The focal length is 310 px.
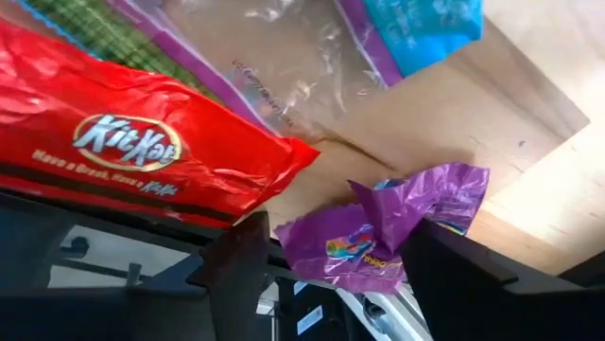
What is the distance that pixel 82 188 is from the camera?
0.224 ft

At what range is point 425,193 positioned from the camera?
0.090 m

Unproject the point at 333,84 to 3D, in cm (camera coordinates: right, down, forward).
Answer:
(0.6, -2.0, 7.2)

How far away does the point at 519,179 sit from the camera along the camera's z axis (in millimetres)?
102

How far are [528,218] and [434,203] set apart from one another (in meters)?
0.053

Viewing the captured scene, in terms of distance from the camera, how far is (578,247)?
0.139 m

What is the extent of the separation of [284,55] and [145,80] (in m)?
0.029

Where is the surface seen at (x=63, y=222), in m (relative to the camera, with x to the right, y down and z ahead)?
(-0.073, 0.015, 0.091)

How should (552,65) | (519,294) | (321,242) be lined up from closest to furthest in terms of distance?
1. (519,294)
2. (552,65)
3. (321,242)

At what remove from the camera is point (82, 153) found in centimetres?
6.2

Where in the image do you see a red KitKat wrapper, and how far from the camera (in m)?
[142, 142], 0.064 m

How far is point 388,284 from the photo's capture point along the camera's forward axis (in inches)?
4.68

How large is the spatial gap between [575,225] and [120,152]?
0.163 metres

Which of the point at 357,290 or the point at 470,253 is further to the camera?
the point at 357,290

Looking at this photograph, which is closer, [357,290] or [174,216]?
[174,216]

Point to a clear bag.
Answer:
(274, 57)

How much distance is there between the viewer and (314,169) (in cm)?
8.8

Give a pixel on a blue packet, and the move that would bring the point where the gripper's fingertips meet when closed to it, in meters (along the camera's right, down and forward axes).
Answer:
(426, 23), offset (0.013, -0.048, -0.047)

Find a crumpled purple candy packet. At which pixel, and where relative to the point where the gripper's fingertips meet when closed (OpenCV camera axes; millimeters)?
(384,227), offset (11, -2, -20)

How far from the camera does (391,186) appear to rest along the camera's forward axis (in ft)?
0.304

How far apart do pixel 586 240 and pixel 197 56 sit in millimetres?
171
